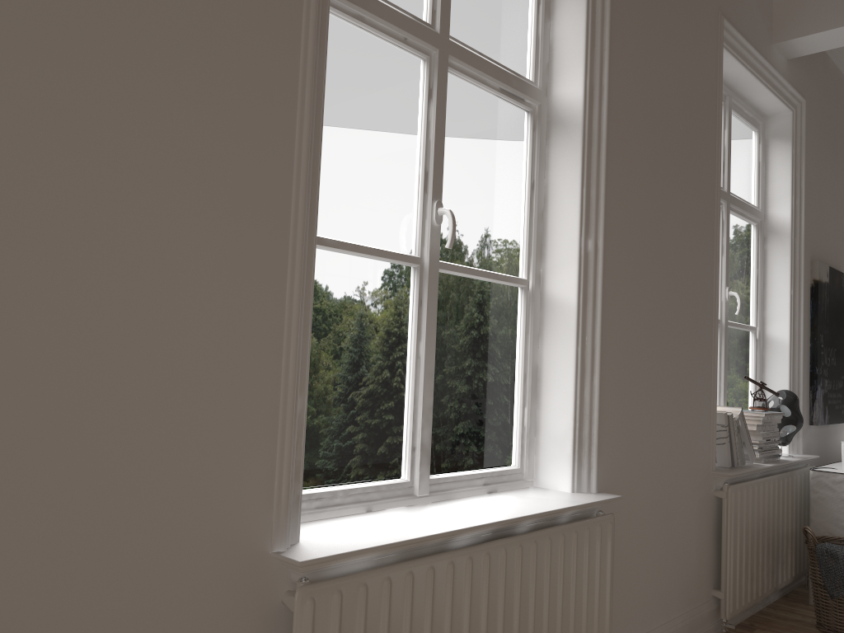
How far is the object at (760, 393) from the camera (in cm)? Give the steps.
Opposite edges: (744, 376), (768, 409)
True size ≈ 19.8 cm
Apparent size = sqrt((768 - 744)^2 + (409 - 376)^2) = 41 px
Focal length ≈ 730 px
Distance = focal length * true size / apparent size = 730 * 19.8 / 41 = 352.5 cm
